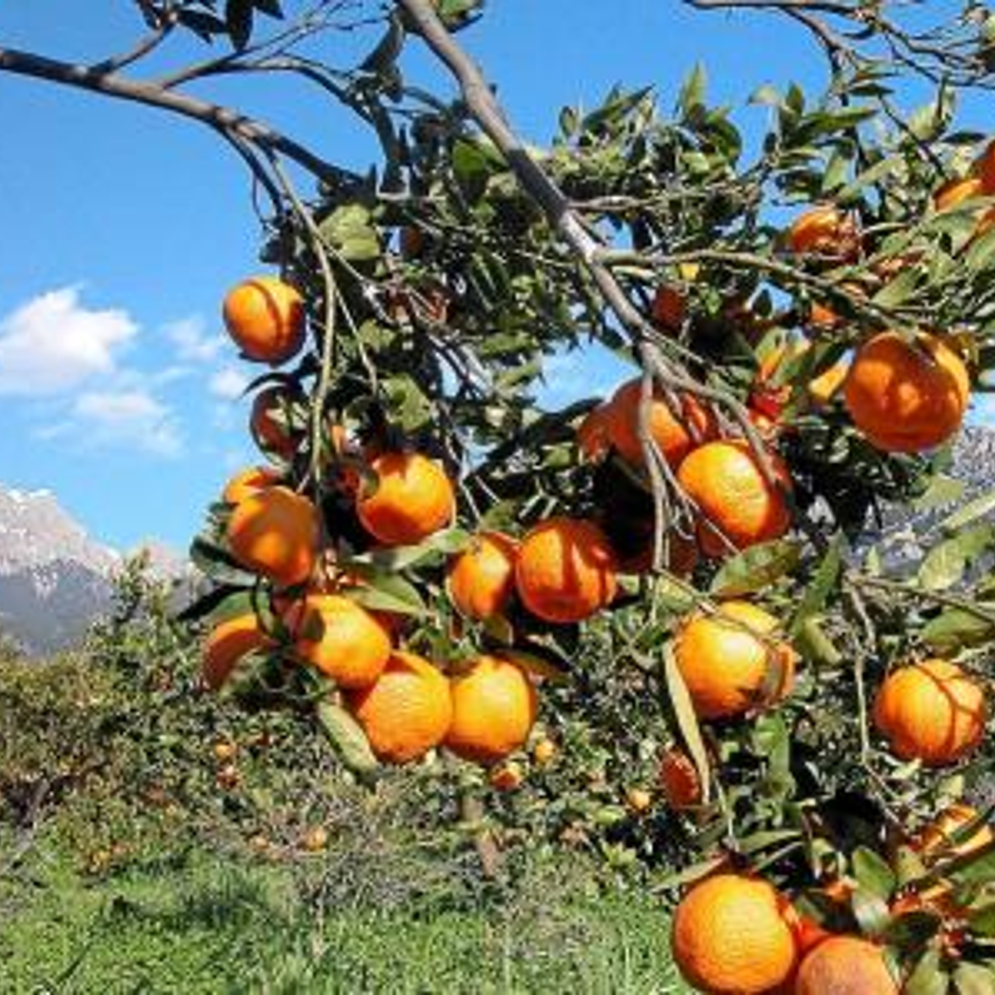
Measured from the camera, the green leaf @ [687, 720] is 4.6 feet away.
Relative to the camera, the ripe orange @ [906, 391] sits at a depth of 4.6 feet.
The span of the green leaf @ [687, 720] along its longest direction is 0.3 feet.
